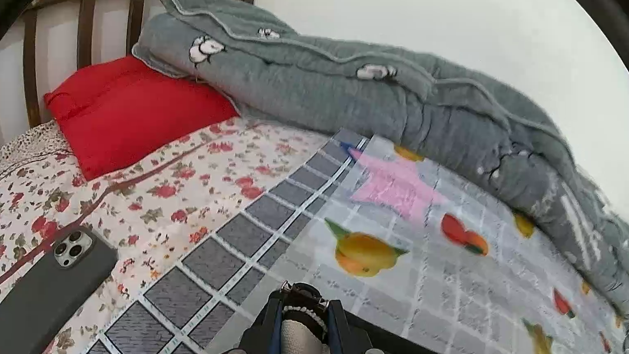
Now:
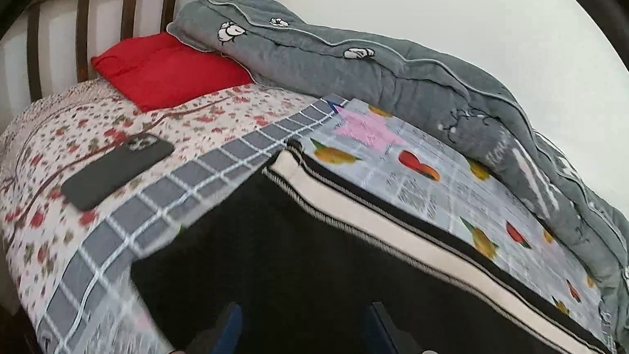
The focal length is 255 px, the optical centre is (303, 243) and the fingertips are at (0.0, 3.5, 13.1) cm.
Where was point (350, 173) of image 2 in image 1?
[395, 291]
